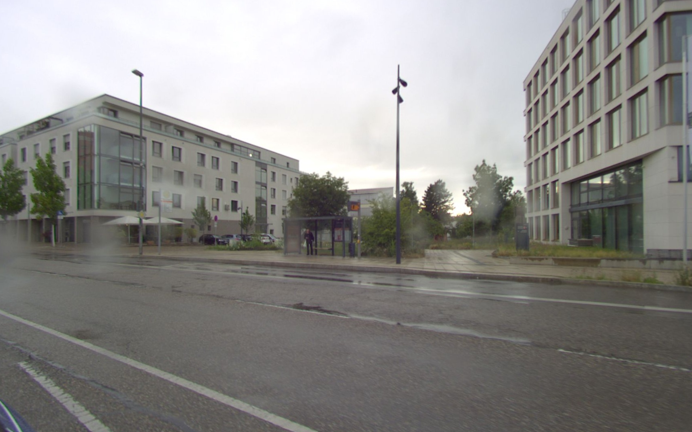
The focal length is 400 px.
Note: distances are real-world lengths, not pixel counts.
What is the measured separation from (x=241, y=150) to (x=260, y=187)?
6951mm

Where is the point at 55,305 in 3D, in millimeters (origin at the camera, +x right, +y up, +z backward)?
(-6244, -1865, -8469)

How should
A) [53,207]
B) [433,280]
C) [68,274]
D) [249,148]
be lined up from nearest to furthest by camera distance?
[433,280]
[68,274]
[53,207]
[249,148]

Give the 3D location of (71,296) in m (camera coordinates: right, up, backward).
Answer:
(-6.70, -1.92, -9.62)

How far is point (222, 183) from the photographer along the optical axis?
61014 mm

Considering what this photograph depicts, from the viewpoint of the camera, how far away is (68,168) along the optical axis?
45.0 meters

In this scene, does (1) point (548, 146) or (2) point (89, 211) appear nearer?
(1) point (548, 146)

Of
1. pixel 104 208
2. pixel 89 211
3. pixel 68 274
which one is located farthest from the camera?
pixel 89 211

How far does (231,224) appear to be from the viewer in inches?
2464

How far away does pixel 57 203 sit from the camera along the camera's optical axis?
37083 mm

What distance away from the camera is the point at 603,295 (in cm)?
1018

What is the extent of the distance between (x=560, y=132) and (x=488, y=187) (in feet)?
26.4

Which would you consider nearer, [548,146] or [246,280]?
[246,280]

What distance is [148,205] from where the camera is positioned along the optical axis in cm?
4792

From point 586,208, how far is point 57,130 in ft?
193

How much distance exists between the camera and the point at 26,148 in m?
51.2

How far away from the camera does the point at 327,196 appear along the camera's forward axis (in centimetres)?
2977

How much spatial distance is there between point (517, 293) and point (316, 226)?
63.8 ft

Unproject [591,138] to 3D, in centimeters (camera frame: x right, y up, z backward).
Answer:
(1934, 593, -3258)

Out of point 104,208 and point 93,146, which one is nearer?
point 93,146

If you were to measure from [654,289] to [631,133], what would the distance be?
21336 millimetres

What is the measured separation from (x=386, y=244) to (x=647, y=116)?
650 inches

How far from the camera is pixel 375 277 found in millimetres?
13124
